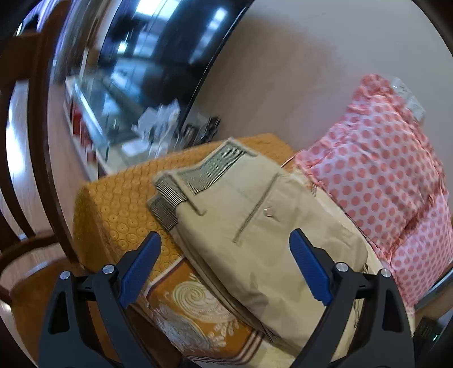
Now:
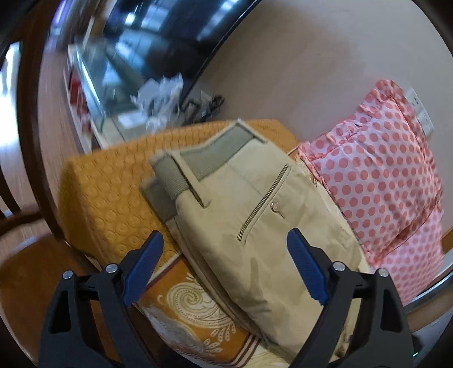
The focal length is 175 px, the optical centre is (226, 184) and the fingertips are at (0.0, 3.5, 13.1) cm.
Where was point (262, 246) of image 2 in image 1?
[258, 247]
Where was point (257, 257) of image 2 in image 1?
[253, 257]
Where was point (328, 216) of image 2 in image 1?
[325, 216]
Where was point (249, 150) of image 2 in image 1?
[240, 164]
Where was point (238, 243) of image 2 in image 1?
[234, 245]
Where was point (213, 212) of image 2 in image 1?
[209, 219]
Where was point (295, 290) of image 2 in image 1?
[295, 287]
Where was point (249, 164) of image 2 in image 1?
[241, 176]
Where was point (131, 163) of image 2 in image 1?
[137, 184]
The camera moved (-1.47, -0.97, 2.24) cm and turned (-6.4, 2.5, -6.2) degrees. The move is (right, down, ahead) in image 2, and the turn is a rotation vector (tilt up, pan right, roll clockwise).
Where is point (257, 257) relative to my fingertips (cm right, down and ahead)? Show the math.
In image 1: (253, 257)
Lens distortion: small
Without the rotation = (253, 257) rotated by (6.4, -2.5, 6.2) degrees = (238, 237)
Shift in y = 237 - 257 = -20 px
Pixels from centre = 237 - 184 = 53 px
Depth = (focal length * move down - pixels from centre * move ahead) / shift = (175 * (-0.97) - 53 * 2.24) / (-20) = (-169.75 - 118.72) / (-20) = -288.47 / (-20) = 14.4 cm
Right of the camera ~ 2.7 cm
Down from the camera ~ 6.5 cm
From the fingertips = (right, down, depth) - fingertips = (2.7, 6.5, 14.4) - (0.0, 3.5, 13.1) = (2.7, 3.0, 1.3) cm
Would closing now pinch that exact spot? no
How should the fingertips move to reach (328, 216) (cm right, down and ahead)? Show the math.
In image 1: (325, 216)
Lens distortion: too large to triangulate
Depth by eye ~ 22.4 cm
Right of the camera ~ 15.0 cm
Down from the camera ~ 4.7 cm
From the fingertips = (right, down, depth) - fingertips = (15.0, 4.7, 22.4) - (0.0, 3.5, 13.1) = (15.0, 1.2, 9.3) cm
Would closing now pinch that exact spot? no
